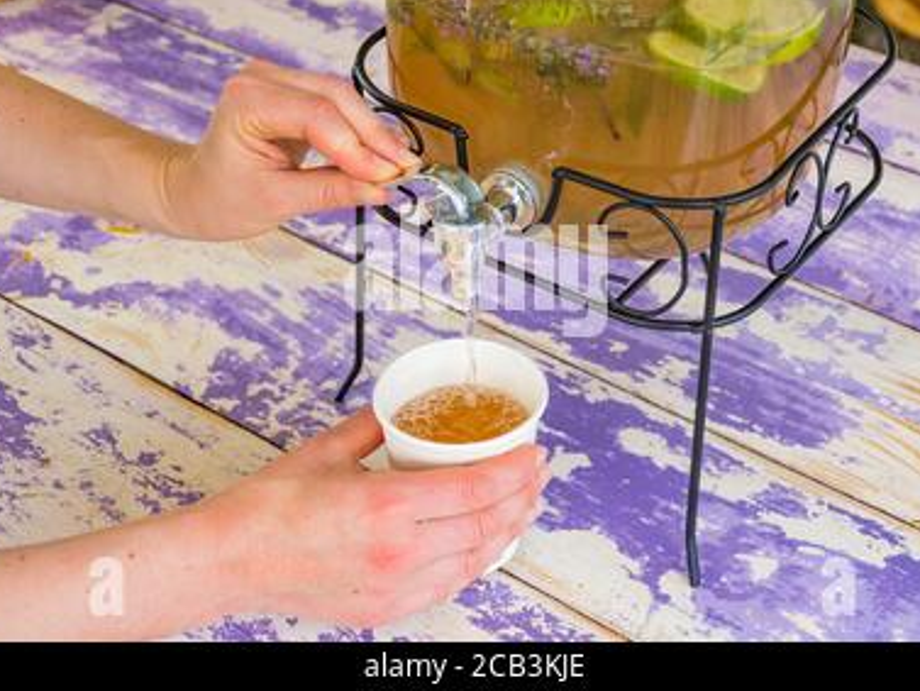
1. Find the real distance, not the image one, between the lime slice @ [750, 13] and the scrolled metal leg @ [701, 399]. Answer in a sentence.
The segment joining the lime slice @ [750, 13] and the scrolled metal leg @ [701, 399] has a length of 17.8 cm.
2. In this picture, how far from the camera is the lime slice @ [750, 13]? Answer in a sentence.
Looking through the camera, the lime slice @ [750, 13] is about 101.7 cm away.
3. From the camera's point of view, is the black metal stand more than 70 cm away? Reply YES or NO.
YES
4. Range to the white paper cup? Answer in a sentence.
The depth of the white paper cup is 109.3 cm.
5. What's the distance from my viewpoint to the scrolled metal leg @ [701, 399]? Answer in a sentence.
The distance between the lens and the scrolled metal leg @ [701, 399] is 107.5 cm.
